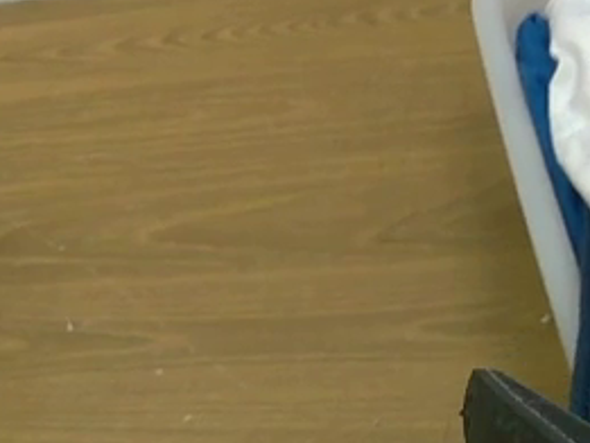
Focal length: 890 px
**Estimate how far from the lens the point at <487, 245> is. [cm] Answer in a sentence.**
It's 48.6cm away.

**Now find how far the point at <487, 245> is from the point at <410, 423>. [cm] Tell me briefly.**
Straight line: 11.2cm.

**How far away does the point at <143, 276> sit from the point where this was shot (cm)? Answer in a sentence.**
The depth is 51.1cm.

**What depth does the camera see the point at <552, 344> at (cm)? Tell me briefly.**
Somewhere near 44.5cm.

